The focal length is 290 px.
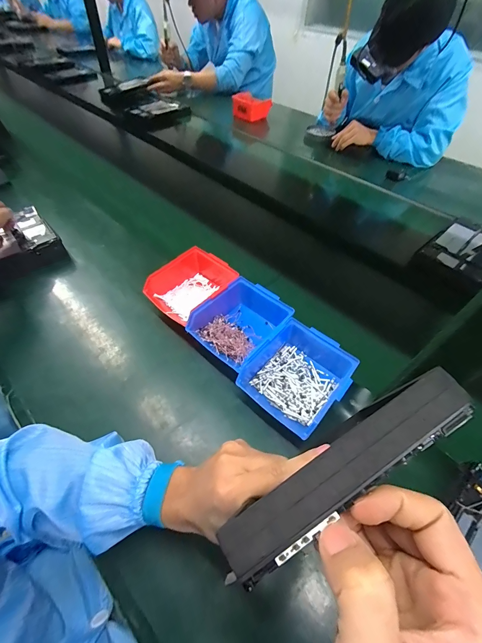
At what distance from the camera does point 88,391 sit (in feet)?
1.413

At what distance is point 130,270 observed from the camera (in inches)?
23.91

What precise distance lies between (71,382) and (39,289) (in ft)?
0.786

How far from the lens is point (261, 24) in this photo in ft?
4.246

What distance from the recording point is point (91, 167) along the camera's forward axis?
1063 mm

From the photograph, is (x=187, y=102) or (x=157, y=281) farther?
(x=187, y=102)

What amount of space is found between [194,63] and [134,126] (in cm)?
87.1

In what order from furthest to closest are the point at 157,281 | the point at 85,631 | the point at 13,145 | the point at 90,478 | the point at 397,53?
1. the point at 13,145
2. the point at 397,53
3. the point at 157,281
4. the point at 85,631
5. the point at 90,478

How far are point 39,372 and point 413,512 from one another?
0.524 m

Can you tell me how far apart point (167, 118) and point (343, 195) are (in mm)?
805

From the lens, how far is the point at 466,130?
132.1 centimetres

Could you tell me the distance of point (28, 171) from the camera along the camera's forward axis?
99.5 cm

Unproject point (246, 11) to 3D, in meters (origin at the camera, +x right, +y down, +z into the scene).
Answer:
(0.023, -1.361, 1.251)

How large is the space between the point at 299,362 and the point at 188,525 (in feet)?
0.911

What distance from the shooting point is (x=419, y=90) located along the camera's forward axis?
0.905 metres

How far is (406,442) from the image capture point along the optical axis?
145mm

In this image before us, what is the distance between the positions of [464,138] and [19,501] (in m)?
1.957

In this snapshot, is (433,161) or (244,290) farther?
(433,161)

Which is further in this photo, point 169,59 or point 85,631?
point 169,59

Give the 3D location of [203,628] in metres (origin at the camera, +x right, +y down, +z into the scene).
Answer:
(-0.037, 0.300, 0.279)

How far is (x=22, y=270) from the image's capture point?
57.0cm

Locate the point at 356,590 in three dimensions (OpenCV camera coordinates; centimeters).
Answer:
(4.3, 10.0, 10.7)

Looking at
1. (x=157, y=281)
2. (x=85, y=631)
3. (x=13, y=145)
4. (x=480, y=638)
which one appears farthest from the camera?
(x=13, y=145)
